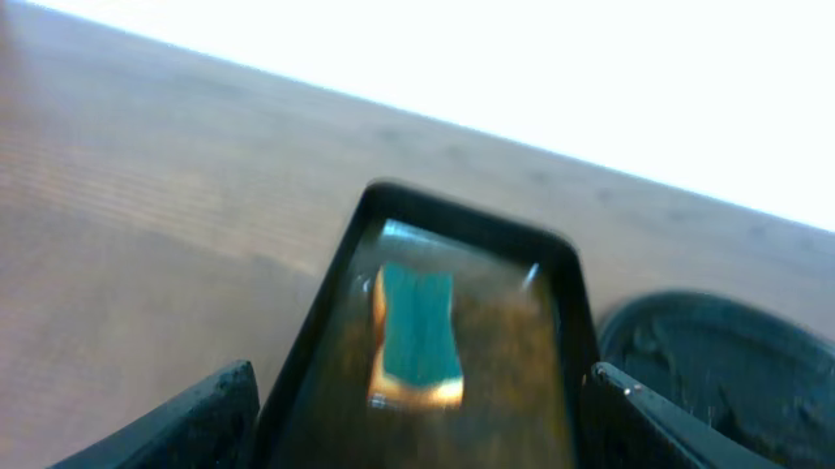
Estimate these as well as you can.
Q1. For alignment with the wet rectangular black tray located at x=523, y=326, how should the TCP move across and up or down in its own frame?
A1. right 8.0 centimetres; down 13.6 centimetres

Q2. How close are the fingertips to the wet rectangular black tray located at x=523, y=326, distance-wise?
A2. 24.9 centimetres

